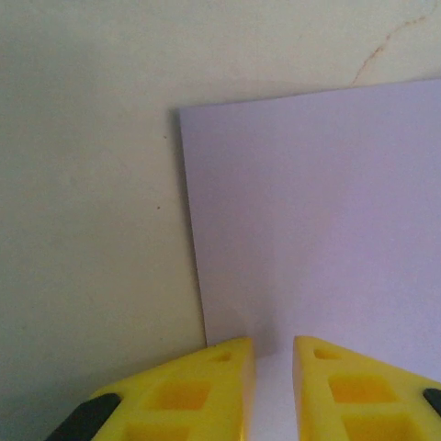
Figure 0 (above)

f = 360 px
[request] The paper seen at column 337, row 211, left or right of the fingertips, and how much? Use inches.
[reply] 0.7 in right
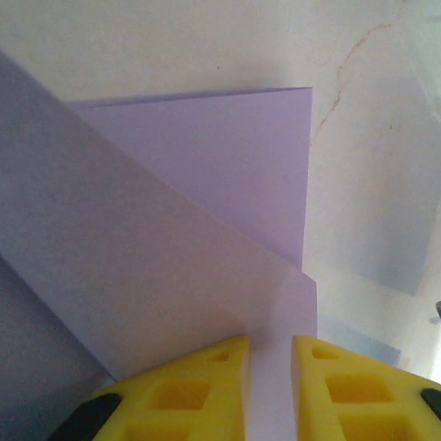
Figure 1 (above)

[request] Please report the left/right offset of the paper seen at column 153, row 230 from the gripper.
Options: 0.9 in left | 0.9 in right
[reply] 0.9 in left
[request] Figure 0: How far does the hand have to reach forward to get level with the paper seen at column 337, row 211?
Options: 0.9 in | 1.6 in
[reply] 0.9 in
